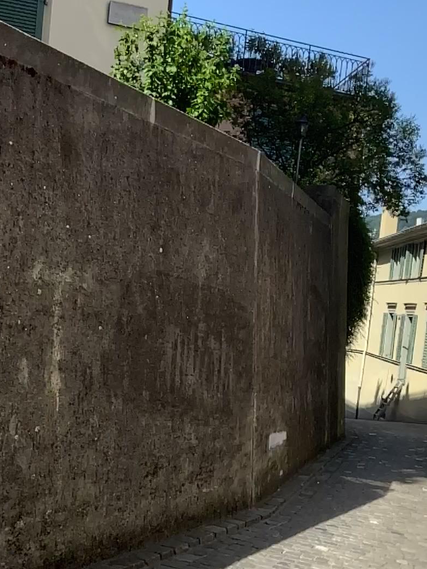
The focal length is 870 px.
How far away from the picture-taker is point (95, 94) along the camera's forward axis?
4797 mm

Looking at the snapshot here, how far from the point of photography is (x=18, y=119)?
4.10 m

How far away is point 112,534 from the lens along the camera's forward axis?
4735 millimetres

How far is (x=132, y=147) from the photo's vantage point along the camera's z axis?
5.07m

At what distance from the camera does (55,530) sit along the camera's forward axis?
4.29 meters
